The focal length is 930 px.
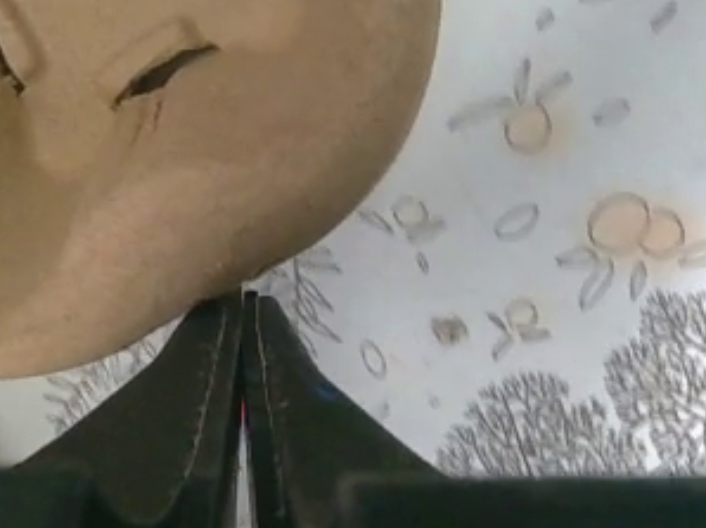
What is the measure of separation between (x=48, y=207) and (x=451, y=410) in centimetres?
8.8

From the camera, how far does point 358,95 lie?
0.369 feet

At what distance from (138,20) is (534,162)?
7.5 cm

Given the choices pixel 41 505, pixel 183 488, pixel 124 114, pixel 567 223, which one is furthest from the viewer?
pixel 567 223

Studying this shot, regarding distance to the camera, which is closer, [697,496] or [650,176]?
[697,496]

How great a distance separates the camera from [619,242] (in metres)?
0.175

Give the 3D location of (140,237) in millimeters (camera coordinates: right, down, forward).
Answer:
(-27, -3, 118)

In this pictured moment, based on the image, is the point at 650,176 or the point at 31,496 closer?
the point at 31,496

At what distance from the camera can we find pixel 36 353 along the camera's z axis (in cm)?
12.3

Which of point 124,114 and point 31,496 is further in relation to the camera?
point 124,114

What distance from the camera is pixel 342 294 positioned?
0.602 ft

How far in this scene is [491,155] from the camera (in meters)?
0.173

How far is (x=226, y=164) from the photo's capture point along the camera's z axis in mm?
117

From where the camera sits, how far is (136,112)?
0.497 feet

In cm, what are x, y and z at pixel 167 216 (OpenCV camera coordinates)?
(-2.4, -0.6, 11.7)

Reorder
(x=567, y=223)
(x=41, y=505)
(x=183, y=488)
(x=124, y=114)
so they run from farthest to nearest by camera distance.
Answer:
(x=567, y=223)
(x=124, y=114)
(x=183, y=488)
(x=41, y=505)

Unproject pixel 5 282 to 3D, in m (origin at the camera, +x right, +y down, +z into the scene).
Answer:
(-0.050, 0.003, 0.130)

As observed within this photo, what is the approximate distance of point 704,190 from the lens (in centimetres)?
17.1

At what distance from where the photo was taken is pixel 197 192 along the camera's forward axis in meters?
0.117

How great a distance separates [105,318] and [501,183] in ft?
0.273

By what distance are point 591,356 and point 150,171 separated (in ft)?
0.318

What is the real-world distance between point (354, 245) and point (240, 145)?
0.207 ft
